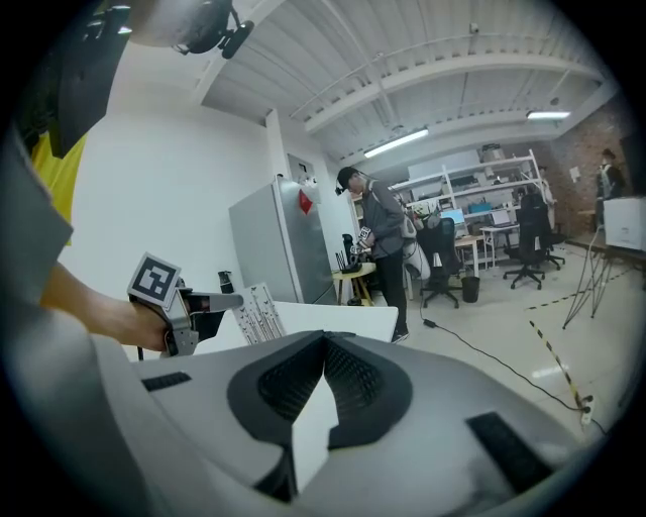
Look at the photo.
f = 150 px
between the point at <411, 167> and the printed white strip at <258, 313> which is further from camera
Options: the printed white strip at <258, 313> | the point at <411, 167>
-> the point at <411, 167>
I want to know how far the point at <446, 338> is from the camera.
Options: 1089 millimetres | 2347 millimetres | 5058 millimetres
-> 1089 millimetres
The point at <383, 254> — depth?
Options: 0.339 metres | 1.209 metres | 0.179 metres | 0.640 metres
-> 1.209 metres
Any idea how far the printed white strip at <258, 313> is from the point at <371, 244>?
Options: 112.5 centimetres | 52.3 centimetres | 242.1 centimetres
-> 112.5 centimetres
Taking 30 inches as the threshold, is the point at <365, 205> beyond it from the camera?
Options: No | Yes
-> Yes
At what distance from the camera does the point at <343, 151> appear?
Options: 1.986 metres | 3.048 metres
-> 3.048 metres
